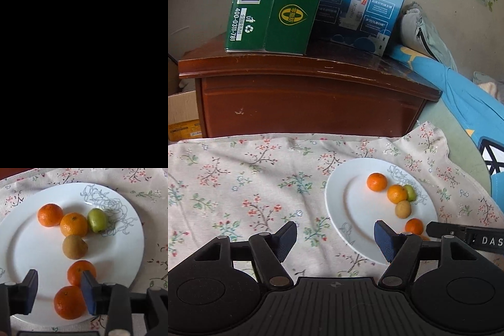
What depth would a depth sensor at the camera report for the green fruit at column 97, row 220?
24 cm
What's the z-distance of the brown kiwi at column 74, row 246 from the camera?
23 cm
Range to the white plate at column 15, row 250?
27 cm
Of the point at column 77, row 313 and the point at column 110, row 313, which sits deeper in the scene?
The point at column 77, row 313
Is the point at column 62, row 181 farther from the camera than the point at column 69, row 300, or is it the other way around?
The point at column 62, row 181
What's the depth to the point at column 2, row 273?
25 cm
In this photo, does the point at column 75, row 280 lie less than 50 cm from the point the shot was taken from? Answer yes or no.
Yes
